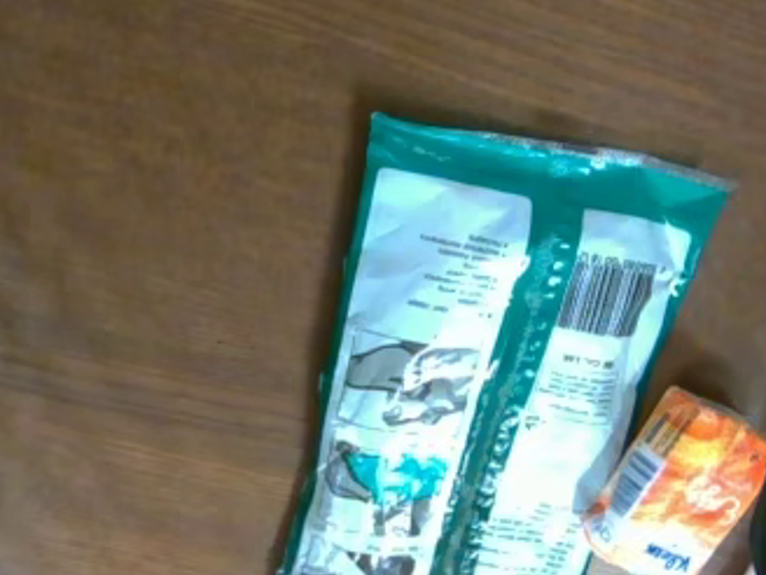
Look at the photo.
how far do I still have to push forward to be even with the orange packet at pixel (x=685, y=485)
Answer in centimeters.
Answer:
15.7cm.
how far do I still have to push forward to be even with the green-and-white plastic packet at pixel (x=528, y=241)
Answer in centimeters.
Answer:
18.5cm.
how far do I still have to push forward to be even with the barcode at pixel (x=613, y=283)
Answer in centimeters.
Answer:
18.5cm.
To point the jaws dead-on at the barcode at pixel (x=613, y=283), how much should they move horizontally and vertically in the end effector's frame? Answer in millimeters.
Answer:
107mm to the right and 65mm down.
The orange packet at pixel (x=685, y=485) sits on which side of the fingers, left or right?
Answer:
Right.
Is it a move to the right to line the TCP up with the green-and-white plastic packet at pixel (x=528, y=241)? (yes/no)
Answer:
Yes.
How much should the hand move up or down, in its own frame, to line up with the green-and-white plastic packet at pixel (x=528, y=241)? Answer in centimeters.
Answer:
4.7cm down.
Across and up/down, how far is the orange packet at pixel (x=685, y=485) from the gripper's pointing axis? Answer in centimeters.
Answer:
13.9cm to the right and 13.9cm down.
